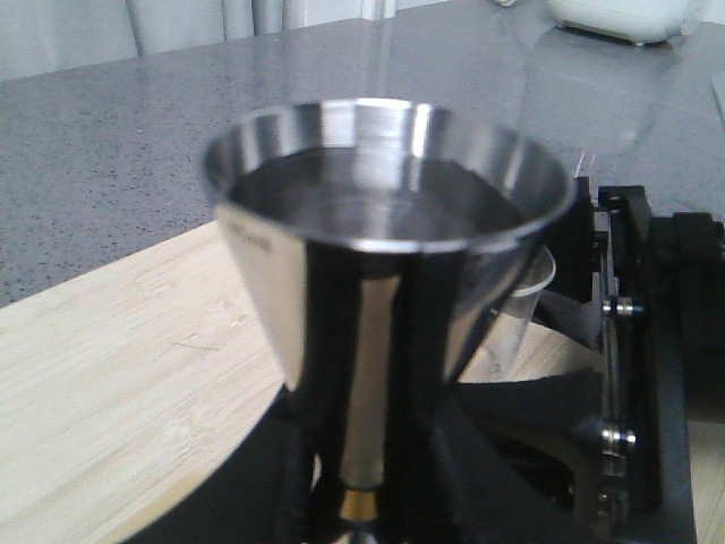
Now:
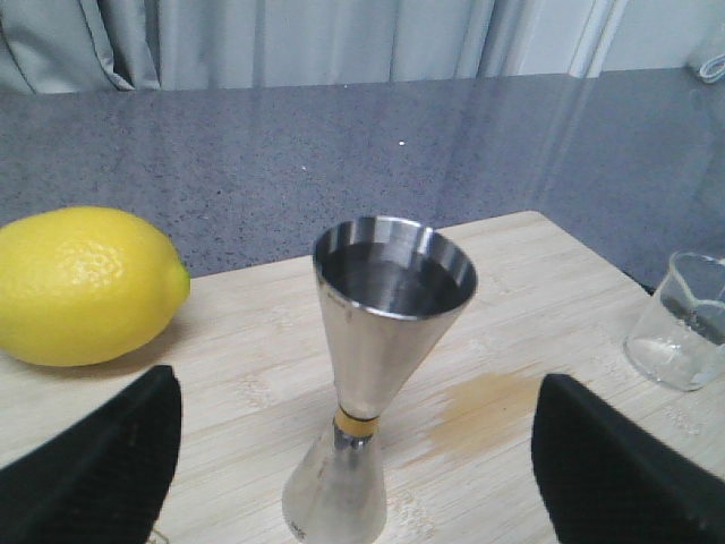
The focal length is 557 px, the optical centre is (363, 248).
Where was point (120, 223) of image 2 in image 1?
out of view
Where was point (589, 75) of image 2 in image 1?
[385, 15]
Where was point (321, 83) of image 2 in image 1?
[39, 73]
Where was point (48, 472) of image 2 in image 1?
on the gripper
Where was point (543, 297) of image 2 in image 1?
hidden
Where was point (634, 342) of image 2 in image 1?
hidden
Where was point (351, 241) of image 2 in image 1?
moved
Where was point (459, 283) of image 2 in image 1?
moved
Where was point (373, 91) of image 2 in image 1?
[113, 72]
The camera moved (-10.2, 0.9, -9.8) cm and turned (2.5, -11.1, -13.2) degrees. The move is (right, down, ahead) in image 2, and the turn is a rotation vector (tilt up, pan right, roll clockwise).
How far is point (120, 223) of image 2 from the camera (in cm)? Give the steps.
In image 1: out of view, so can't triangulate
Depth by eye ≈ 23.3 cm
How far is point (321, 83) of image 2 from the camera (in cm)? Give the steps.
In image 1: (39, 73)
Lens distortion: small
With the camera's turn undone = (39, 73) rotated by (-2.5, 11.1, 13.2) degrees = (213, 61)
Parallax in x = 213 - 321 = -108 px
Pixels from centre = 213 - 363 = -150 px
Depth = (focal length * move right - pixels from centre * move ahead) / parallax = (557 * (-10.2) - (-150) * (-9.8)) / (-108) = (-5681.4 - 1470) / (-108) = -7151.4 / (-108) = 66.2 cm
